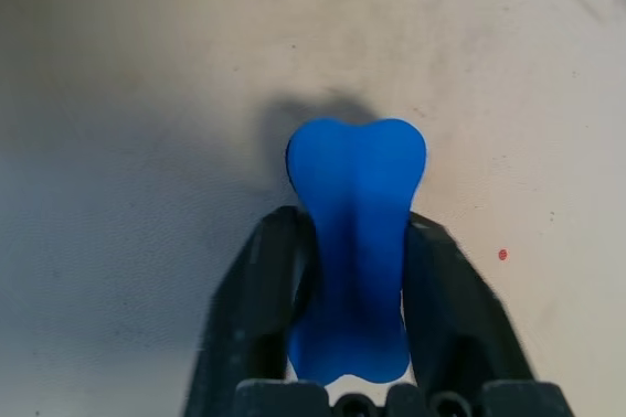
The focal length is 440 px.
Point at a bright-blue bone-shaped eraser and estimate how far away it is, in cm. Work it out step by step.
Location: (353, 204)
Edge pixels: (356, 125), (356, 374)
Span in the image = 374 - 125 = 249 px
Physical span: about 6.5 cm
Depth = focal length * physical span / span in the image = 440 * 6.5 / 249 = 11.5 cm
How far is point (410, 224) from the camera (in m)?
0.112
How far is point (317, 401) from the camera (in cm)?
6.1
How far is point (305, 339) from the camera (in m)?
0.114
